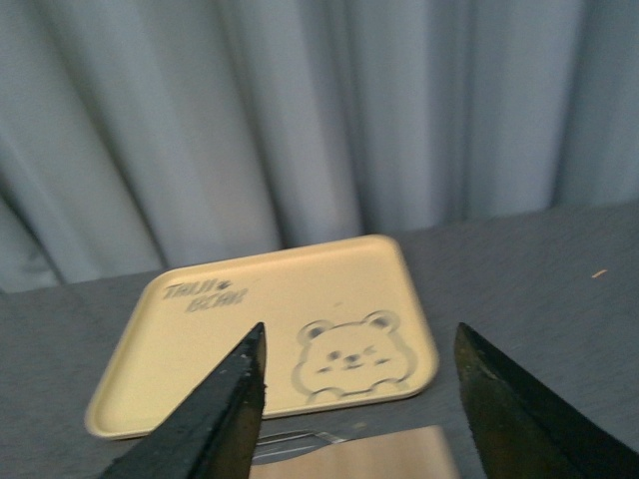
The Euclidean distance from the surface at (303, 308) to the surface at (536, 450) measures thirty-nine centimetres.
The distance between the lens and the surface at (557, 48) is forty centimetres.
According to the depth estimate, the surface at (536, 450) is seven centimetres from the camera.
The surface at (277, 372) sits thirty-eight centimetres from the camera.
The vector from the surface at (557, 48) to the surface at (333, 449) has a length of forty-four centimetres.
